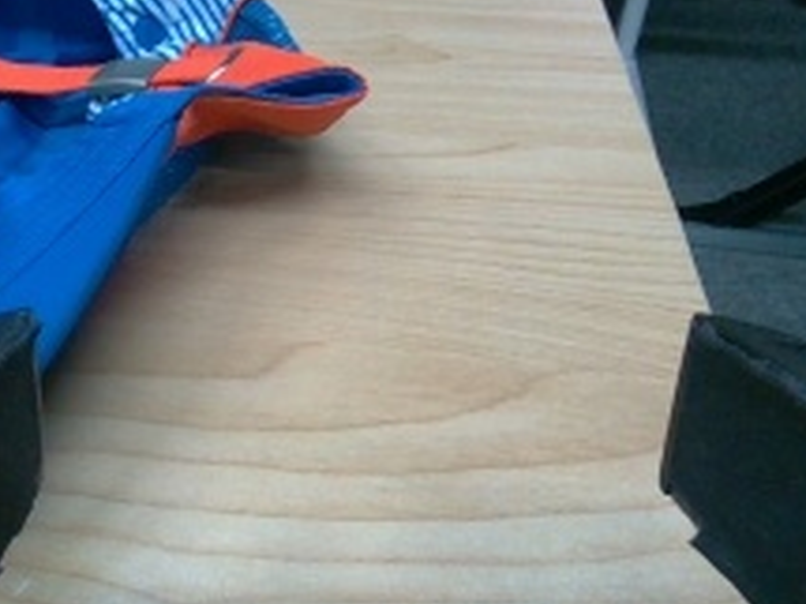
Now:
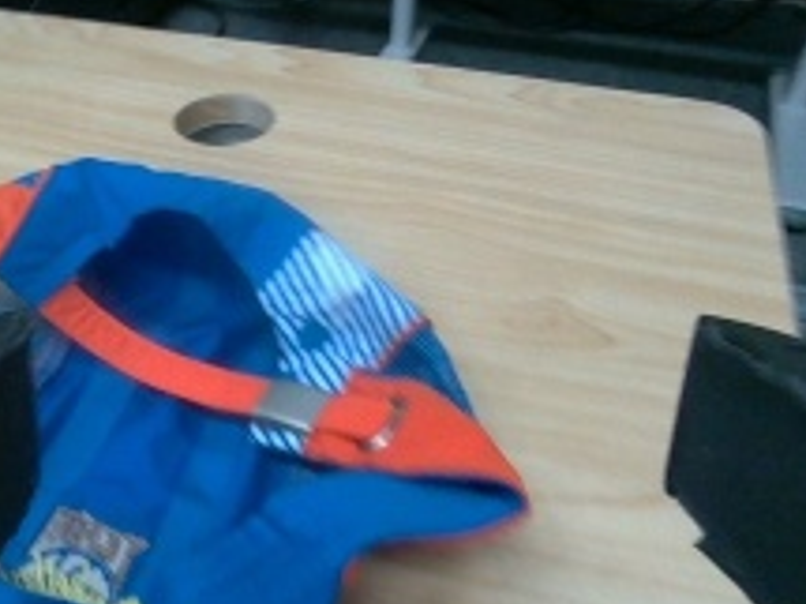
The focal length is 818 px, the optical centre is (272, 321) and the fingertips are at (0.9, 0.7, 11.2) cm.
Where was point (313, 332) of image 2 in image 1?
[146, 24]
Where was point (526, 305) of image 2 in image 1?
[365, 40]
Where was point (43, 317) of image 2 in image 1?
out of view
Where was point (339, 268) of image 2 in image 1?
out of view
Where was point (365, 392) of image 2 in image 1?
[201, 55]
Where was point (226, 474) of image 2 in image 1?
[66, 156]
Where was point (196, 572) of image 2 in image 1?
[35, 223]
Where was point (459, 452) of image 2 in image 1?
[293, 65]
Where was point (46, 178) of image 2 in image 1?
out of view
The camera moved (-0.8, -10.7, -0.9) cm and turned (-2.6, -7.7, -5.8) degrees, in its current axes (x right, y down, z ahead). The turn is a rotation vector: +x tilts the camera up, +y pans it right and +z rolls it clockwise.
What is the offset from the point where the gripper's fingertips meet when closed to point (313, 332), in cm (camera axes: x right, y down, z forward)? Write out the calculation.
Same point in image 1: (146, 24)
Lens distortion: small
Without the rotation = (146, 24) rotated by (2.6, 7.7, 5.8) degrees = (288, -22)
Parallax in y = -22 - 332 = -354 px
Pixels from centre = -22 - 321 = -343 px
Depth = (focal length · move down - pixels from centre · move ahead) / parallax = (818 · (-10.7) - (-343) · (-0.9)) / (-354) = (-8752.6 - 308.7) / (-354) = -9061.3 / (-354) = 25.6 cm
Right of the camera = (x - centre x) · depth / focal length = (313 - 272) · 25.6 / 818 = 1.3 cm
Down from the camera = (y - centre y) · depth / focal length = (332 - 321) · 25.6 / 818 = 0.3 cm
From the fingertips = (right, down, depth) - fingertips = (1.3, 0.3, 25.6) - (0.9, 0.7, 11.2) = (0.4, -0.4, 14.4) cm
Between the fingers? no
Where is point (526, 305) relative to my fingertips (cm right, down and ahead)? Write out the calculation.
Same point in image 1: (365, 40)
Lens distortion: small
Without the rotation = (365, 40) rotated by (2.6, 7.7, 5.8) degrees = (513, 7)
Parallax in y = 7 - 305 = -298 px
Pixels from centre = 7 - 321 = -314 px
Depth = (focal length · move down - pixels from centre · move ahead) / parallax = (818 · (-10.7) - (-314) · (-0.9)) / (-298) = (-8752.6 - 282.6) / (-298) = -9035.2 / (-298) = 30.3 cm
Right of the camera = (x - centre x) · depth / focal length = (526 - 272) · 30.3 / 818 = 9.4 cm
Down from the camera = (y - centre y) · depth / focal length = (305 - 321) · 30.3 / 818 = -0.6 cm
From the fingertips = (right, down, depth) - fingertips = (9.4, -0.6, 30.3) - (0.9, 0.7, 11.2) = (8.5, -1.3, 19.1) cm
Between the fingers? no
